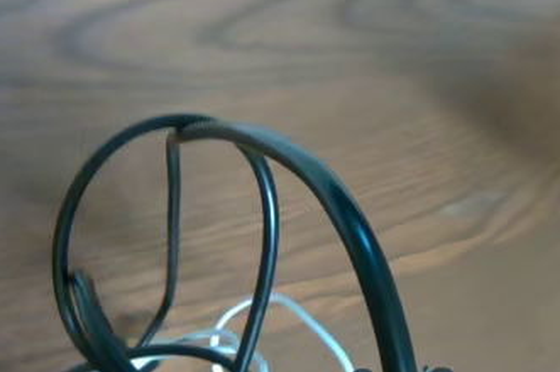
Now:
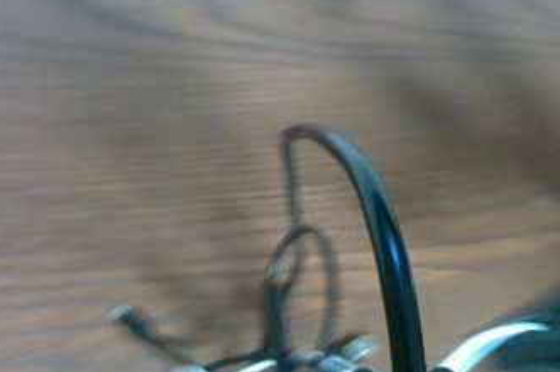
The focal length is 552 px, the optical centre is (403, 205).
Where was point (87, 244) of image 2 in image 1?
out of view
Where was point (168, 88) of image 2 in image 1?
[22, 142]
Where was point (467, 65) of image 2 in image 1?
[357, 80]
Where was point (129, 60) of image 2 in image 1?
out of view
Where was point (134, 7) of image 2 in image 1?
out of view
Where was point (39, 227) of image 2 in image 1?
out of view
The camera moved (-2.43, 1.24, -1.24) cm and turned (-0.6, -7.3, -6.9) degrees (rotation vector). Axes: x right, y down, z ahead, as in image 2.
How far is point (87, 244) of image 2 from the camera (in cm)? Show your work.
Match in image 1: out of view, so can't triangulate
Depth by eye ≈ 33.6 cm
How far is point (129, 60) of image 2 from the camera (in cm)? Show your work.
Match in image 1: out of view, so can't triangulate
Depth by eye ≈ 38.3 cm
